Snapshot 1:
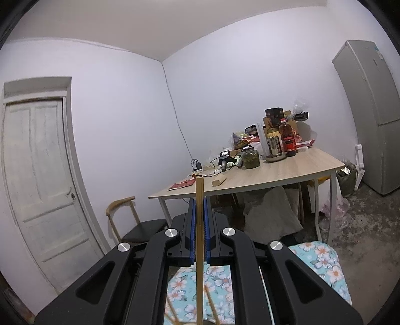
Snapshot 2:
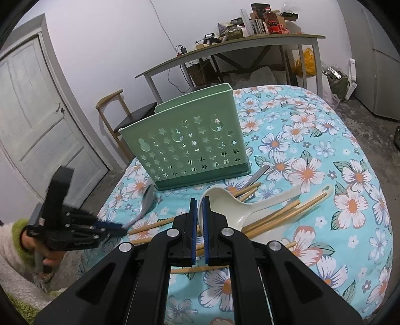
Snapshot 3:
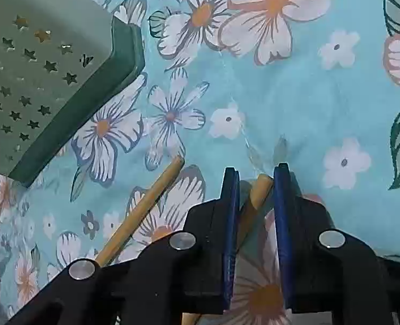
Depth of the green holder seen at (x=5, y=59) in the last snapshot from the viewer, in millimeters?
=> 171 millimetres from the camera.
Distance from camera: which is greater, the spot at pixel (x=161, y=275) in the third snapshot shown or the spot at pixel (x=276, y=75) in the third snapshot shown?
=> My answer is the spot at pixel (x=276, y=75) in the third snapshot shown.
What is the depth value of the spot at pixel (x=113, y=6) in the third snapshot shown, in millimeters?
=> 250 millimetres, roughly.
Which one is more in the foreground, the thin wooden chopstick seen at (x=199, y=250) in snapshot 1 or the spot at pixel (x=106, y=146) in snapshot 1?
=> That's the thin wooden chopstick seen at (x=199, y=250) in snapshot 1.
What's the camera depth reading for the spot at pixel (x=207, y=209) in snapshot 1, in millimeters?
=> That's 101 millimetres.
